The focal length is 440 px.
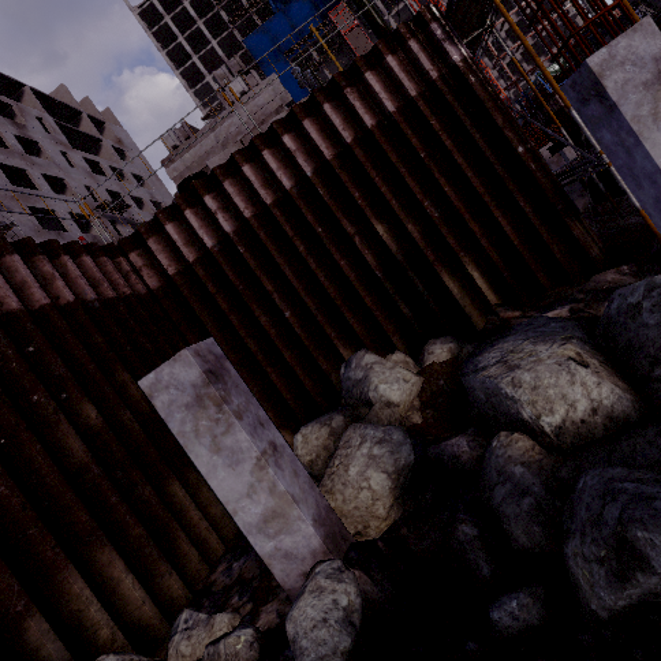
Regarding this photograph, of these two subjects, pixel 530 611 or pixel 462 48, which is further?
pixel 462 48

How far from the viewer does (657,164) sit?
3388 millimetres

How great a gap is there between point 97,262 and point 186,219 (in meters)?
1.82

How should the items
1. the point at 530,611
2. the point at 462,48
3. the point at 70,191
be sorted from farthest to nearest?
the point at 70,191
the point at 462,48
the point at 530,611

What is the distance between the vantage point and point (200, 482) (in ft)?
24.2

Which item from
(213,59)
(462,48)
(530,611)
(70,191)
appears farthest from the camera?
(213,59)

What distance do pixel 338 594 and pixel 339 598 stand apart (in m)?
0.04

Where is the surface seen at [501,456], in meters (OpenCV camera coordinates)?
(1.83, 1.32, 4.64)

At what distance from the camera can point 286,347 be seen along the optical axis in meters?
9.08

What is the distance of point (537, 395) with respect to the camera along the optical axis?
14.9 feet

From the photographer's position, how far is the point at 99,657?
4.87 m

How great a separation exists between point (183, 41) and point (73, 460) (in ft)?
276

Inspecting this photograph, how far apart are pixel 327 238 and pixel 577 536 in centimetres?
650

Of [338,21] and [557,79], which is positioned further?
[338,21]

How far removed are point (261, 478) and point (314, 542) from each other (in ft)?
2.64

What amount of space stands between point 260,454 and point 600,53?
468 cm

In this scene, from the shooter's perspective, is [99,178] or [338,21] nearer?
[99,178]

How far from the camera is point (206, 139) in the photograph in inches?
465

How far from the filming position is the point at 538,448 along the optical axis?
4533 mm

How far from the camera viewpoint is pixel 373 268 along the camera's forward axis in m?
8.52

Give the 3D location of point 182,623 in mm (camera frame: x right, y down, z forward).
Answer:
(-1500, 2994, 4949)

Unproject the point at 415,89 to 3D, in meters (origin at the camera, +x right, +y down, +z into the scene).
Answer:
(1.64, -4.62, 7.87)

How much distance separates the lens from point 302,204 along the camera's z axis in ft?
28.0
